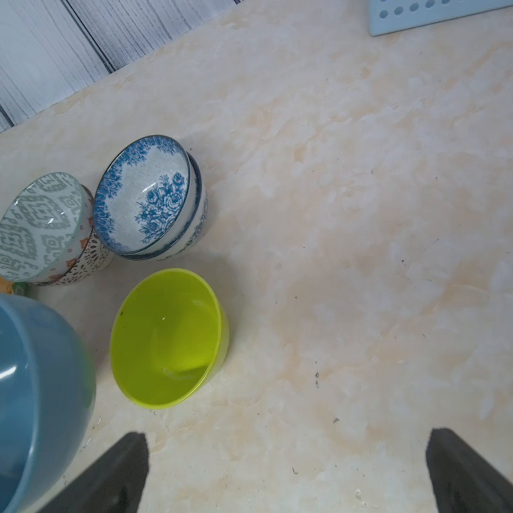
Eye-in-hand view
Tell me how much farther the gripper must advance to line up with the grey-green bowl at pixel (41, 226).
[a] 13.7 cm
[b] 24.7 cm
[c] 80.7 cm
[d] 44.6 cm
b
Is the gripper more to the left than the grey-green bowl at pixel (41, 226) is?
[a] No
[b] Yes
a
